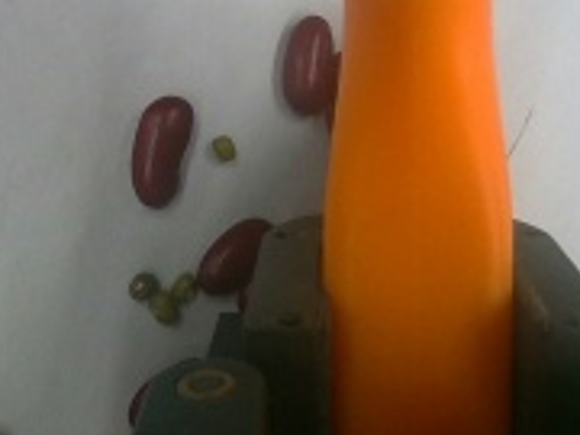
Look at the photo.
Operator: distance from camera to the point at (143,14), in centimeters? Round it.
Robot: 12 cm
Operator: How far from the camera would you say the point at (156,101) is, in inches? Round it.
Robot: 5 in
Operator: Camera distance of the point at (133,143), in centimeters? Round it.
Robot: 12 cm
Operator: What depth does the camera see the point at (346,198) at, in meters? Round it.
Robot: 0.07 m
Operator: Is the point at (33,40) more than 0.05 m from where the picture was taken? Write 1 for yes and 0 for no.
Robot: 1
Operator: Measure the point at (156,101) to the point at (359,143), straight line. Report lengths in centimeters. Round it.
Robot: 6 cm
